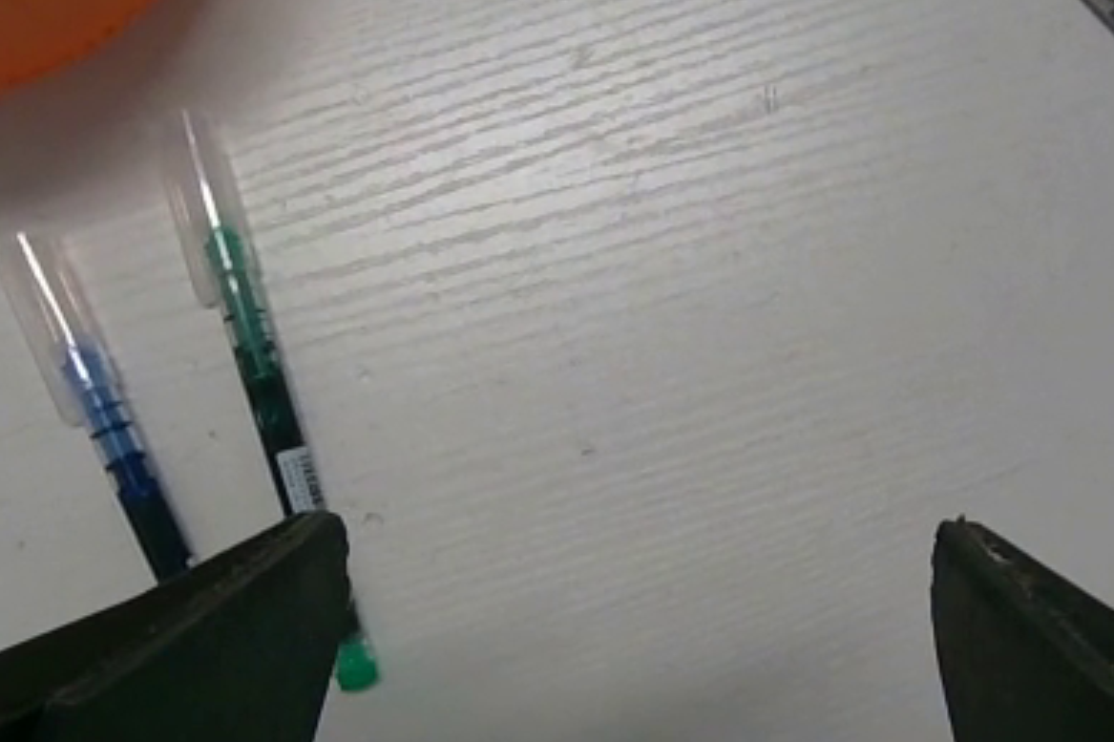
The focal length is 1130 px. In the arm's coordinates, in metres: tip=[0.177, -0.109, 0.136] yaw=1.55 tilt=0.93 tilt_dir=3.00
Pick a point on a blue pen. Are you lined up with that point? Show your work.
Blue pen: at (38, 276)
Going straight down, the gripper lands at: (573, 501)
Offset right in the picture ≈ -0.125 m
Offset up in the picture ≈ 0.052 m
Picture right, in the arm's axes = (cos(yaw), sin(yaw)) = (cos(1.55), sin(1.55)) = (0.021, 1.000)
Picture up, in the arm's axes = (-sin(yaw), cos(yaw)) = (-1.000, 0.021)
Move = offset right × picture right + offset up × picture up = -0.125 × (0.021, 1.000) + 0.052 × (-1.000, 0.021) = (-0.055, -0.124) m
Goal = tip + move = (0.177, -0.109) + (-0.055, -0.124) = (0.122, -0.233) m
Distance to move = √((-0.055)² + (-0.124)²) = 0.136 m
Lined up (within 0.02 m)? 0.136 ≥ 0.02, so no
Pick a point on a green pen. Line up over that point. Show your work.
Green pen: at (201, 190)
Going straight down, the gripper lands at: (573, 501)
Offset right in the picture ≈ -0.090 m
Offset up in the picture ≈ 0.074 m
Picture right, in the arm's axes = (cos(yaw), sin(yaw)) = (cos(1.55), sin(1.55)) = (0.021, 1.000)
Picture up, in the arm's axes = (-sin(yaw), cos(yaw)) = (-1.000, 0.021)
Move = offset right × picture right + offset up × picture up = -0.090 × (0.021, 1.000) + 0.074 × (-1.000, 0.021) = (-0.076, -0.088) m
Goal = tip + move = (0.177, -0.109) + (-0.076, -0.088) = (0.101, -0.197) m
Distance to move = √((-0.076)² + (-0.088)²) = 0.116 m
Lined up before the move (within 0.02 m)? 0.116 ≥ 0.02, so no
